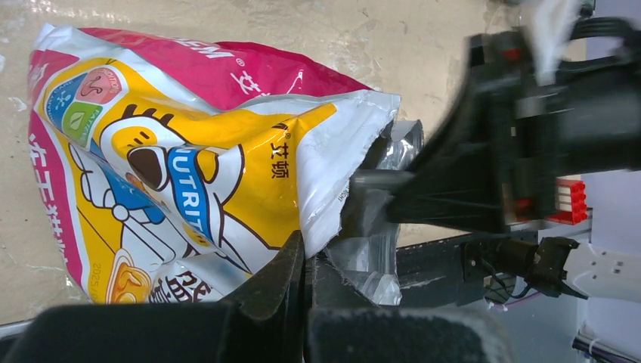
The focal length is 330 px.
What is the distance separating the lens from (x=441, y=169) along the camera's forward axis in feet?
0.599

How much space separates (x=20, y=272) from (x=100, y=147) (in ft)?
0.845

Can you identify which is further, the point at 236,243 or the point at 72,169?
the point at 72,169

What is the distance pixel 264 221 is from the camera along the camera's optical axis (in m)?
0.152

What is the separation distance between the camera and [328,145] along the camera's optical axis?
0.141 meters

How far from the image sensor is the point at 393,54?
47.8cm

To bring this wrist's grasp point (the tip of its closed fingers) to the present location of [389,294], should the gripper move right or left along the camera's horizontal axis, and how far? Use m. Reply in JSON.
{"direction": "right", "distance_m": 0.048}

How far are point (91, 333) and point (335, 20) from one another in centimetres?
46.9

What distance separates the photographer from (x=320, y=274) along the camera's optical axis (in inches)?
3.68

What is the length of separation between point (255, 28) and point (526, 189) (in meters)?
0.353

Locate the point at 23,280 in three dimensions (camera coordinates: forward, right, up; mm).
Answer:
(317, -298, -94)

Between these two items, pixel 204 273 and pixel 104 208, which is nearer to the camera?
pixel 204 273

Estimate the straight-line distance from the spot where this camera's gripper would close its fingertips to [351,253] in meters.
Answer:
0.068

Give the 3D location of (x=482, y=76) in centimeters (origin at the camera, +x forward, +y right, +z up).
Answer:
(13.9, 6.8, 4.7)

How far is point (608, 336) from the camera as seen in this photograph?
706mm

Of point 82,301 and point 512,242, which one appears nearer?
point 82,301

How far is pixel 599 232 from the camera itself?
699mm

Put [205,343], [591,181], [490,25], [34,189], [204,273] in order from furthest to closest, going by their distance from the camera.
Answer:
[591,181]
[490,25]
[34,189]
[204,273]
[205,343]

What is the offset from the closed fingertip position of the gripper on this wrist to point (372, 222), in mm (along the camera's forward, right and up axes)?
(69, 39, -1)

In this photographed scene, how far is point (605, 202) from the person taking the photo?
2.228 ft

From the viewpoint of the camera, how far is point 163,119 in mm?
167

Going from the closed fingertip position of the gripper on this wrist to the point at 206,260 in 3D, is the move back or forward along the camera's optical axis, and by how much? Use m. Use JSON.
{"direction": "forward", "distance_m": 0.040}

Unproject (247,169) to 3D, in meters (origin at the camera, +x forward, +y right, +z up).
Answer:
(0.147, -0.035, 0.007)

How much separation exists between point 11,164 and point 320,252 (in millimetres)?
357

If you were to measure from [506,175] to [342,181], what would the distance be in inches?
3.48

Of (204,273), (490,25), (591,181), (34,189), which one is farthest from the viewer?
(591,181)

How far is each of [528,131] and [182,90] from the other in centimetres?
18.6
